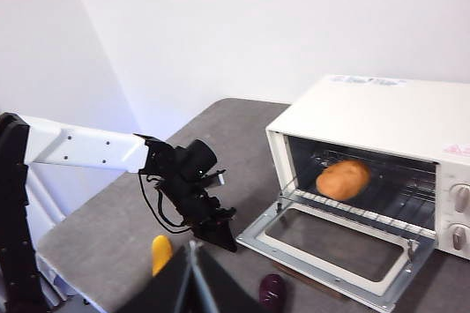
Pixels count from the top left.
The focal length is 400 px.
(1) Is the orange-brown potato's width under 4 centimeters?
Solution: No
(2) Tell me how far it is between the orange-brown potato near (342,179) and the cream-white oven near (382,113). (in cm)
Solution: 12.4
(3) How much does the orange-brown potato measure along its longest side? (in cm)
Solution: 9.4
